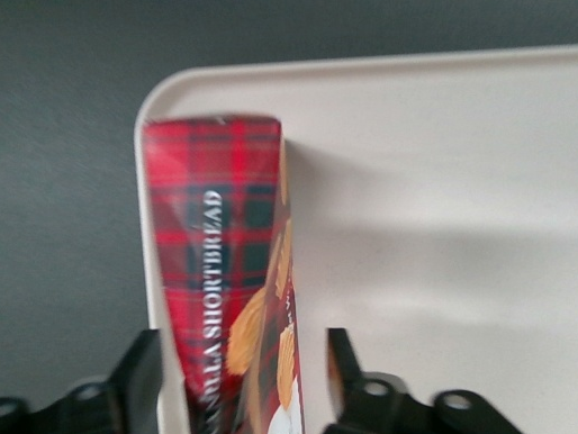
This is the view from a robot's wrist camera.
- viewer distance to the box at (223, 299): 11 cm.
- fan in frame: No.
